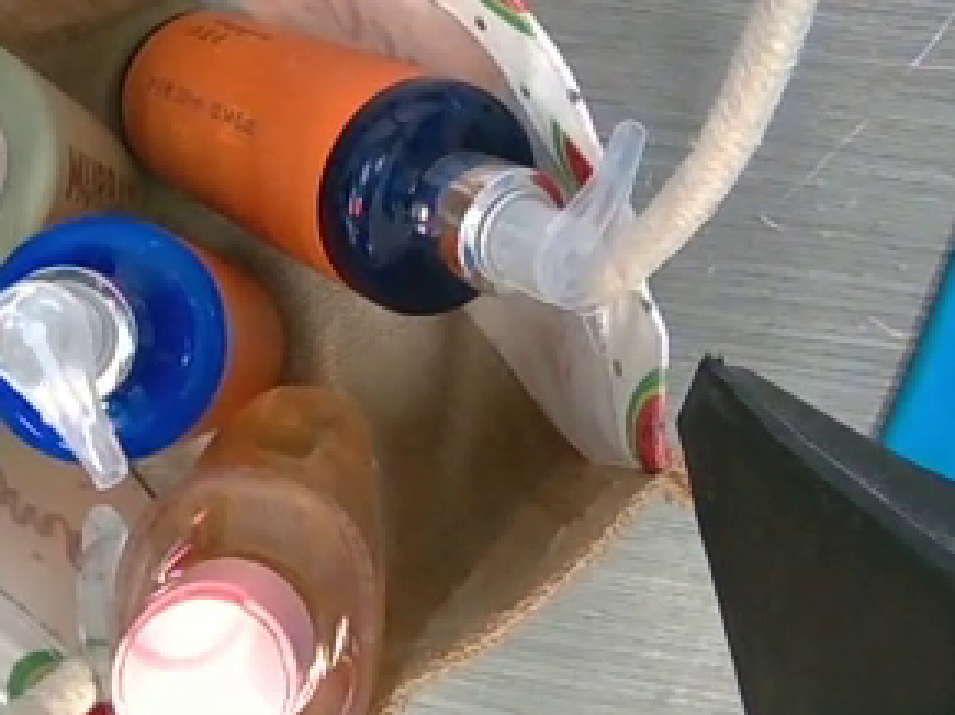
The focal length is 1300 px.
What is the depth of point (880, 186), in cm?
40.9
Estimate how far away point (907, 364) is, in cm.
40.4
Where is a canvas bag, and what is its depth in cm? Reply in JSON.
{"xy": [518, 420], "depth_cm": 40.7}
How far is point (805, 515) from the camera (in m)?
0.11
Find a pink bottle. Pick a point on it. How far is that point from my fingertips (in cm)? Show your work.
Where the fingertips would meet: pixel (332, 394), depth ≈ 14.9 cm
Pink bottle: pixel (248, 650), depth ≈ 20.8 cm
Ahead = object depth − fingertip depth = 20.8 − 14.9 = 5.9 cm
Right of the fingertips ≈ -1.4 cm
Down from the fingertips ≈ 4.8 cm
Total distance = √(ahead² + right² + down²) = √(5.9² + (-1.4)² + 4.8²) = 7.7 cm
